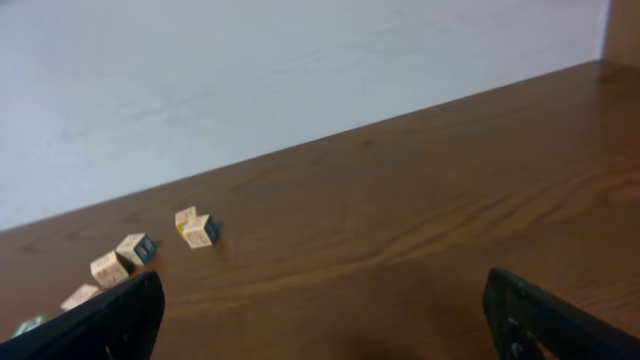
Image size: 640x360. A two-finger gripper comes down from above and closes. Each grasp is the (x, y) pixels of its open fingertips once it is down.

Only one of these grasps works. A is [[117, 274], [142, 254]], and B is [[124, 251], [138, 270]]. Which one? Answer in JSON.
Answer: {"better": "B", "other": "too_narrow"}

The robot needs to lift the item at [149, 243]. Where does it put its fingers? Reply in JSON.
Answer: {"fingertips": [[95, 287], [157, 242]]}

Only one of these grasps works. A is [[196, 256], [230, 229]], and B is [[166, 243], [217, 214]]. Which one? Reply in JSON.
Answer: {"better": "B", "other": "slips"}

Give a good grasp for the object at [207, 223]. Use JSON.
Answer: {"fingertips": [[179, 247], [221, 220]]}

